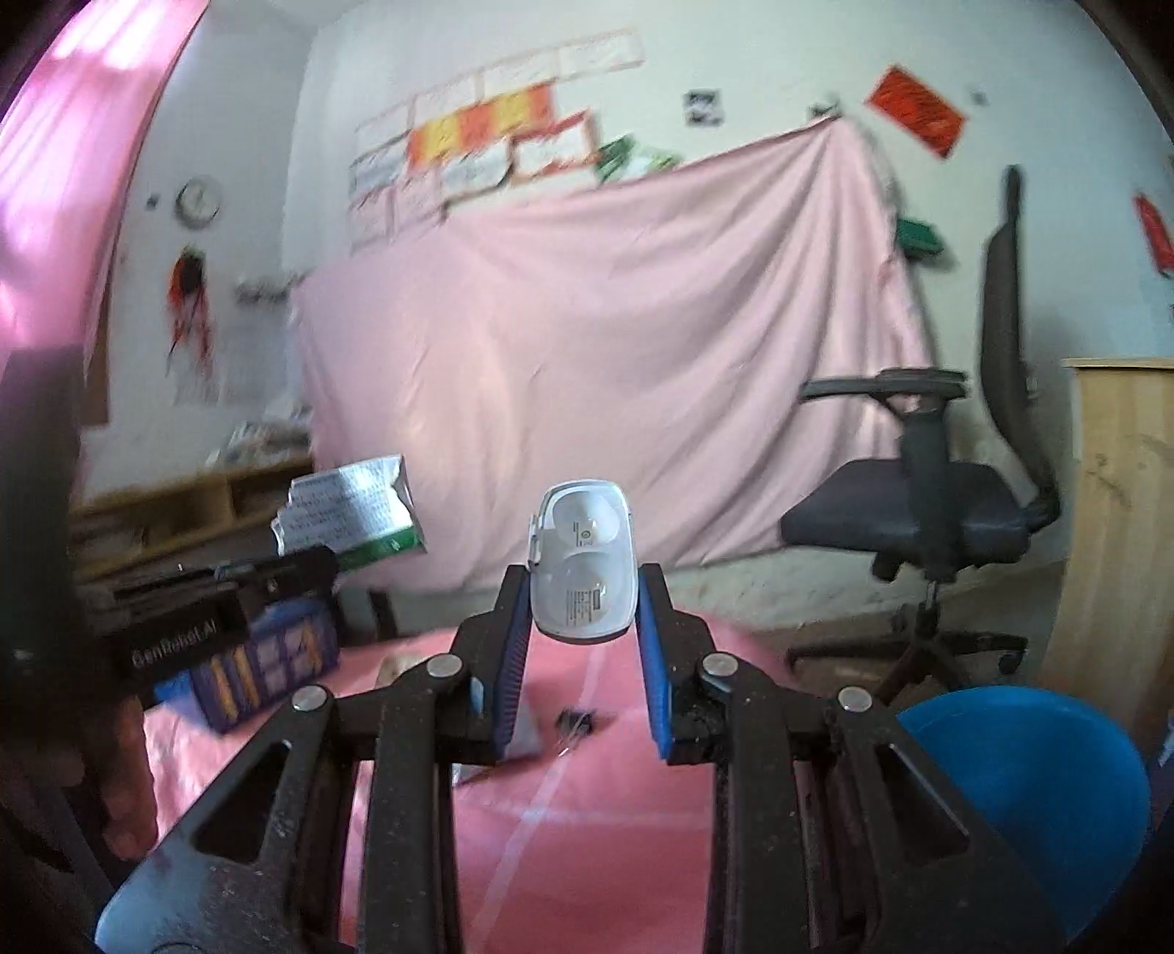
Q: If something struck the black office chair at (953, 500) on its left as seen in the photo, would the black office chair at (953, 500) move toward the middle or the edge of the frame?
A: the edge
Q: Which vertical edge of the picture, right or left, is furthest from the black office chair at (953, 500)?
A: left
